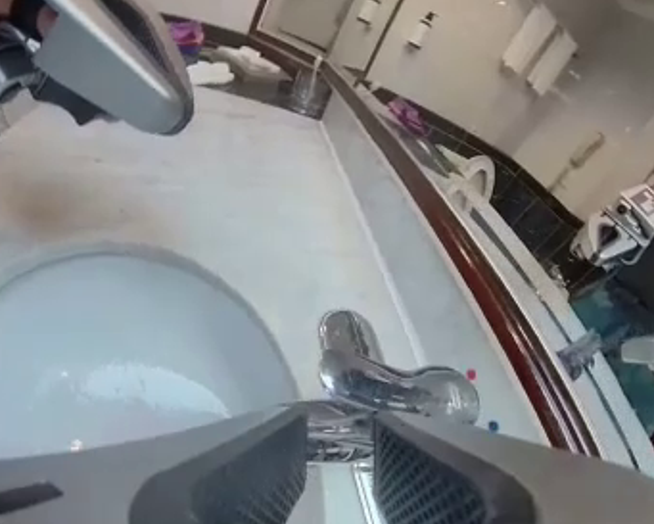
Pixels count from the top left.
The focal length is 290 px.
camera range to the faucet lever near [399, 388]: 6 inches.
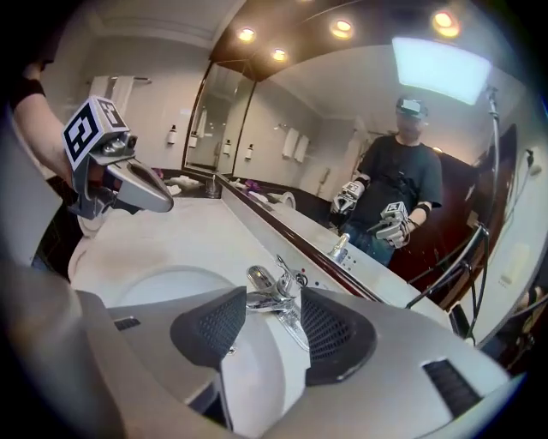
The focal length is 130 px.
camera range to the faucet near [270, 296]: 9 inches.
